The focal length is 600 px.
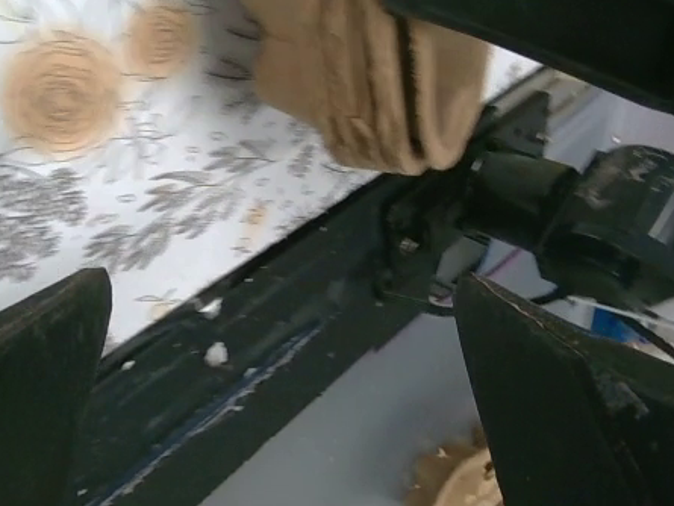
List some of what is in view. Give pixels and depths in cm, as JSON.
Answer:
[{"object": "carrier", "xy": [353, 14], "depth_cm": 16.9}]

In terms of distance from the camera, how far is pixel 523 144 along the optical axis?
17.98 inches

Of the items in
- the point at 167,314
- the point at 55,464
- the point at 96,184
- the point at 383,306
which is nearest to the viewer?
the point at 55,464

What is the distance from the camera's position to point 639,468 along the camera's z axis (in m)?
0.078

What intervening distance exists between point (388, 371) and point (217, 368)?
17.8 centimetres

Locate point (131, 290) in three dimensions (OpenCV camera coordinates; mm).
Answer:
(-86, 15, 243)

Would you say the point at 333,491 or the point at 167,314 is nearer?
the point at 167,314

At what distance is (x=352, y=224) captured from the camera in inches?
13.65

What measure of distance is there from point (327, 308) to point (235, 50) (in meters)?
0.173

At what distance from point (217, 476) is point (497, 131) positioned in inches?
11.36

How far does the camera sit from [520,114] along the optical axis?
0.437 metres

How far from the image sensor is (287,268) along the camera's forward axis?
32.0cm

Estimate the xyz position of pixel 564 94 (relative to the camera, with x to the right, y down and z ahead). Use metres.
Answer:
(0.189, -0.132, 0.501)

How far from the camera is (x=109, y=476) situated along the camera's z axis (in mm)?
278

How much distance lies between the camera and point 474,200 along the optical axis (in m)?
0.403

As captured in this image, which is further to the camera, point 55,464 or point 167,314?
point 167,314

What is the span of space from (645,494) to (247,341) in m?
0.256

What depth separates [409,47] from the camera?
178 mm
